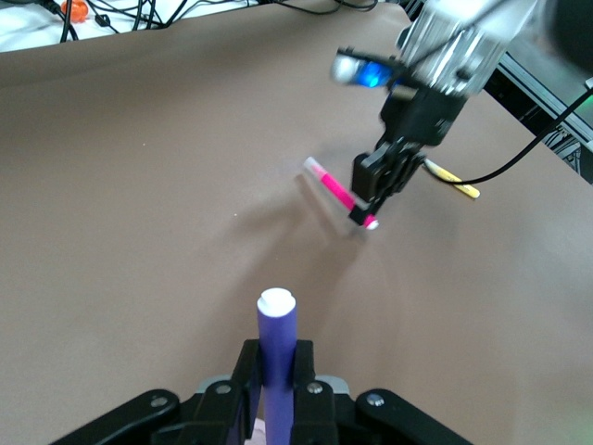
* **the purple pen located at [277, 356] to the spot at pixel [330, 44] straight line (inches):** 30
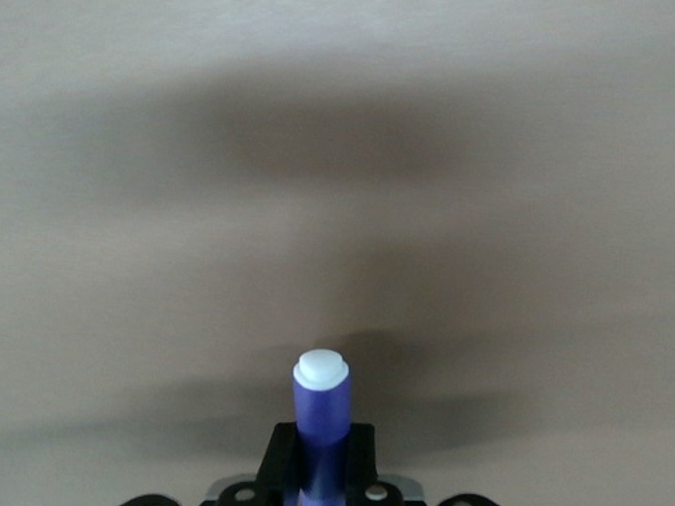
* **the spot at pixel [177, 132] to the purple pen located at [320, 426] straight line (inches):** 3
